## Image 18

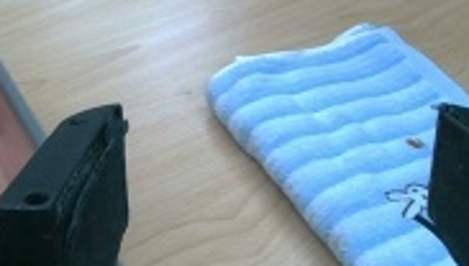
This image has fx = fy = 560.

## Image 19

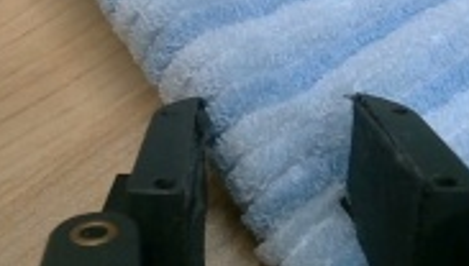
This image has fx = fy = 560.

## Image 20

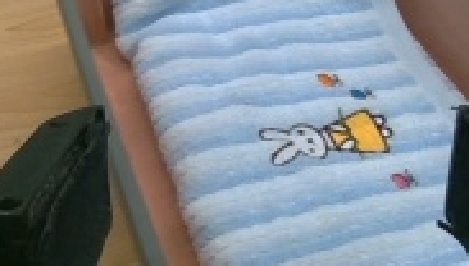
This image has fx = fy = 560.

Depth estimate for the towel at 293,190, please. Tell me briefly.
Depth: 22.6cm.
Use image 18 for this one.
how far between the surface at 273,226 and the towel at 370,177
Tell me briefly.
Roughly 5.5cm.
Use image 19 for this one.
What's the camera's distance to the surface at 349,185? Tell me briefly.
Approximately 9.5cm.
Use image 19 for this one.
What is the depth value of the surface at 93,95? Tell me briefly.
The depth is 12.6cm.
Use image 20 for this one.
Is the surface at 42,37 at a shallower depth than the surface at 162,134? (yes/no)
No.
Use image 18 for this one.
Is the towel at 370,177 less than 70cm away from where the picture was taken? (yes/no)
Yes.
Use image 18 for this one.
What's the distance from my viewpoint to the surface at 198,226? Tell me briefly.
Roughly 28.7cm.
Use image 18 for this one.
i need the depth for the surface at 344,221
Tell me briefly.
About 26.4cm.
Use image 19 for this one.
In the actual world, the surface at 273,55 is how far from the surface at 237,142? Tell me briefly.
Straight line: 1.8cm.
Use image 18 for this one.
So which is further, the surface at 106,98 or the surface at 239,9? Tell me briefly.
That's the surface at 239,9.
